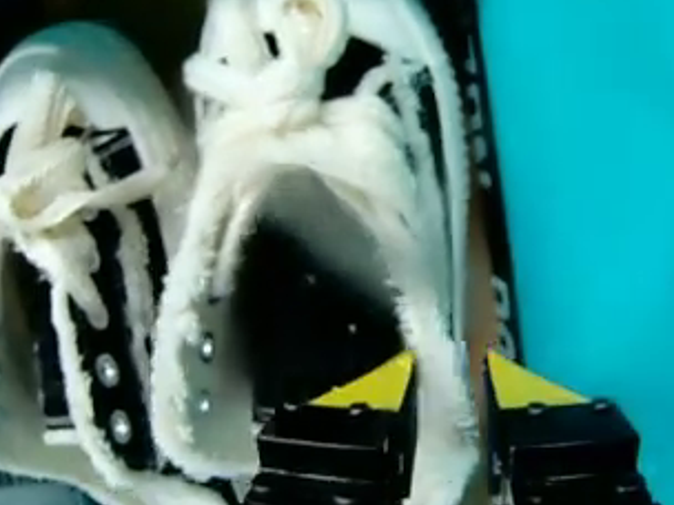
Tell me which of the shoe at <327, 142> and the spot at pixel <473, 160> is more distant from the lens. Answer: The spot at pixel <473, 160>
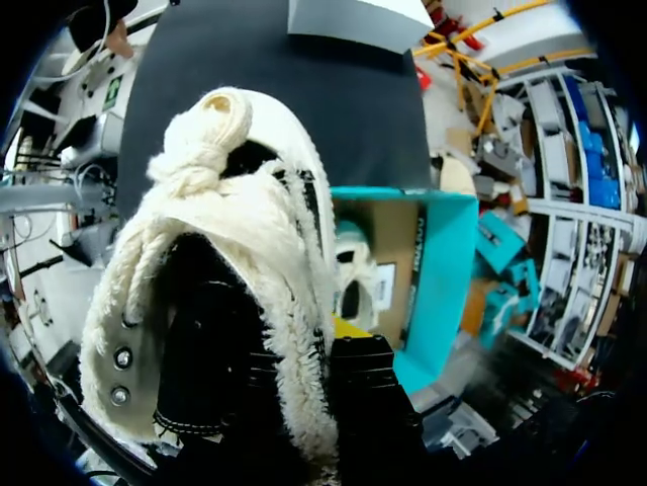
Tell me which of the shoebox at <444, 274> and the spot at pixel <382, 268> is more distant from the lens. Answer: The spot at pixel <382, 268>
